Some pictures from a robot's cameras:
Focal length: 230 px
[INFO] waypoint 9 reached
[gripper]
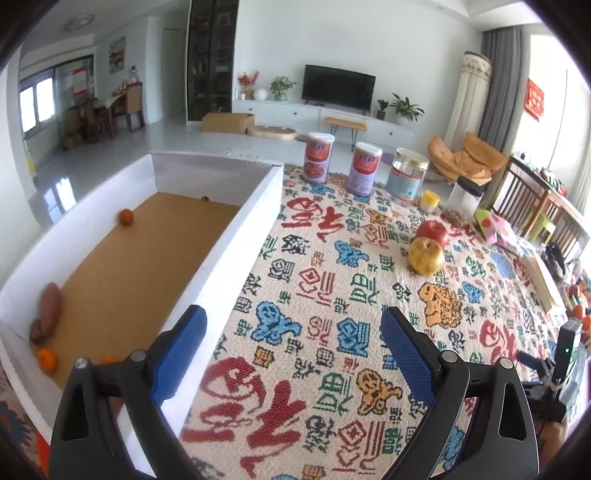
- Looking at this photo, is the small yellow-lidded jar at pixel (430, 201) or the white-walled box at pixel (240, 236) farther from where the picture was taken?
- The small yellow-lidded jar
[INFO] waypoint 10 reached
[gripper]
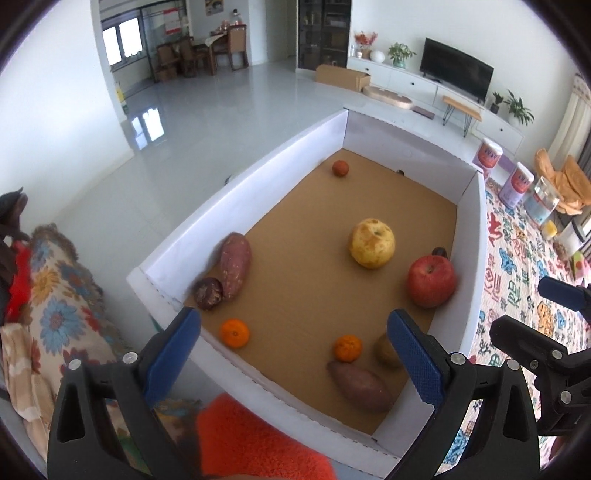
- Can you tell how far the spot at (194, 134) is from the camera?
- 161.7 cm
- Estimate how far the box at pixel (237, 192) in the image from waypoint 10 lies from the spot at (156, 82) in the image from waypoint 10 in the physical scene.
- 502.0 cm
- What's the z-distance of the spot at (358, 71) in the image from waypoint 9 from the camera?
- 204.5 cm
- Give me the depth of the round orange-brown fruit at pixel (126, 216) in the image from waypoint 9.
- 34.9 cm
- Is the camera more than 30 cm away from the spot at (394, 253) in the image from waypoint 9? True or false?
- True
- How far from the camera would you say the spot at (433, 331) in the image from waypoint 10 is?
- 22.1 cm
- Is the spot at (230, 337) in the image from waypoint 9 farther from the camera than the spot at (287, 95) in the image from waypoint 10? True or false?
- False
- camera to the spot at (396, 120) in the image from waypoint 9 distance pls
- 224.3 cm
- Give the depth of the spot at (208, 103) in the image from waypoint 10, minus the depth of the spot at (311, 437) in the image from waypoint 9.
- 187.0 cm
